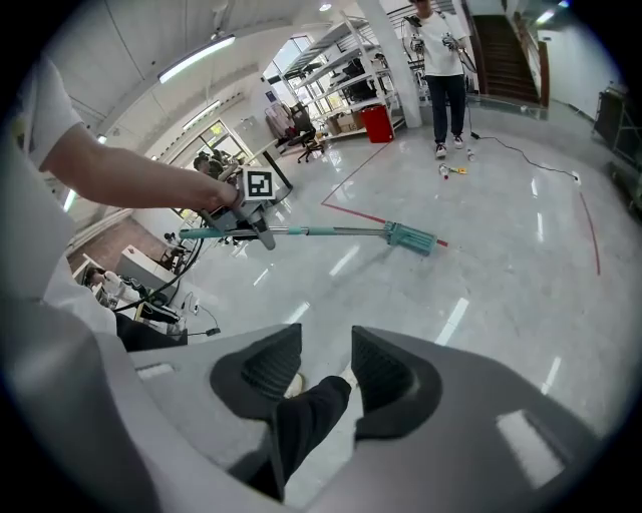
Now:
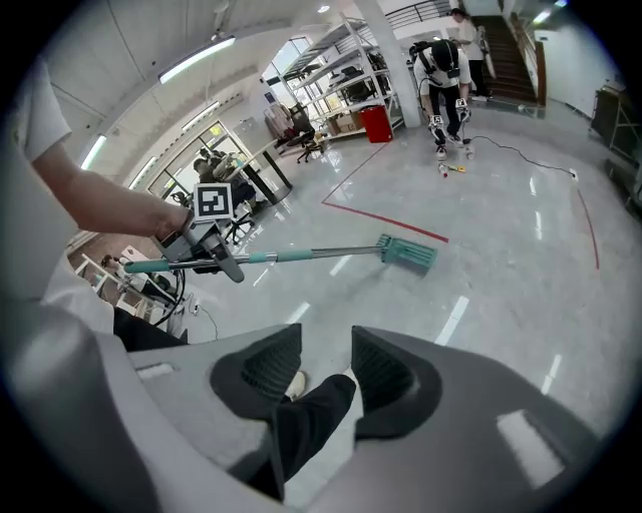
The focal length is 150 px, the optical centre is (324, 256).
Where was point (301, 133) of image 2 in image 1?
[301, 133]
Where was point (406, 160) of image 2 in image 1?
[407, 161]
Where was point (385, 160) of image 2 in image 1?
[386, 161]
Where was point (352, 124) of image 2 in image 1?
[353, 124]
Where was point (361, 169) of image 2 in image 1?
[362, 170]
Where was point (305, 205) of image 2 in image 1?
[305, 206]
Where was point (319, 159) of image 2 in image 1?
[320, 159]
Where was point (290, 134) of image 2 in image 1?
[291, 133]
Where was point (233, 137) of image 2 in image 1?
[234, 136]
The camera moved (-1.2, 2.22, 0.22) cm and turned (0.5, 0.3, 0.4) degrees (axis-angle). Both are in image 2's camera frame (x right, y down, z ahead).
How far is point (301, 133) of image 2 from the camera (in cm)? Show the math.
Match in image 1: (301, 133)
Lens distortion: too large to triangulate
Depth ≈ 241.5 cm
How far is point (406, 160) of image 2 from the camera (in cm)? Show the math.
Match in image 1: (407, 161)
Lens distortion: too large to triangulate
Depth ≈ 127.3 cm
